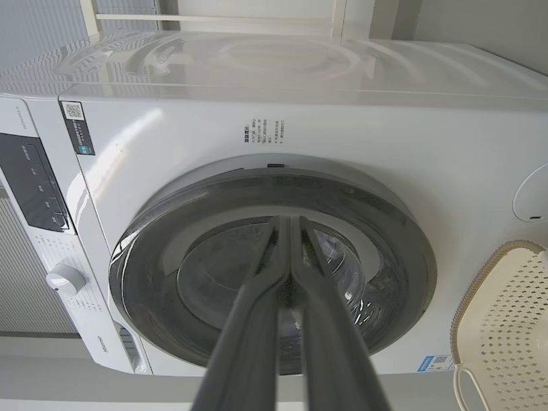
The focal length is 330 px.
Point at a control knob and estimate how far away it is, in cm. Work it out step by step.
Position in the image: (66, 278)
Edges: (53, 267), (78, 292)
Size in pixels = √((78 − 53)² + (292 − 267)²) = 35 px
True size ≈ 5.2 cm
Depth = focal length × true size / size in pixels = 330 × 5.2 / 35 = 49.0 cm
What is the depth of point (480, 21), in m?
0.675
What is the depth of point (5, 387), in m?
1.486
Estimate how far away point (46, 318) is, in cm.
169.0
